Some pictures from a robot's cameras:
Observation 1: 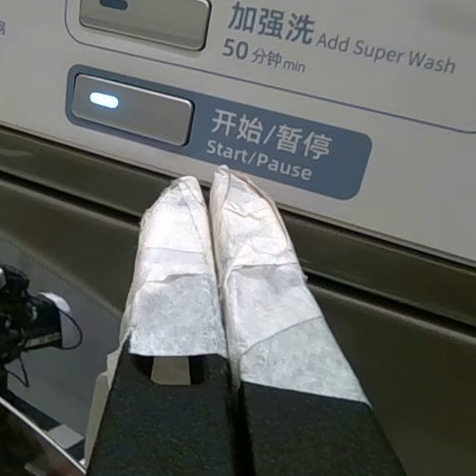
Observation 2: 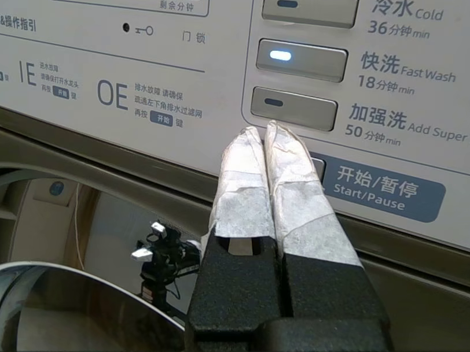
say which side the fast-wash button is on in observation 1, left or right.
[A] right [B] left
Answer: B
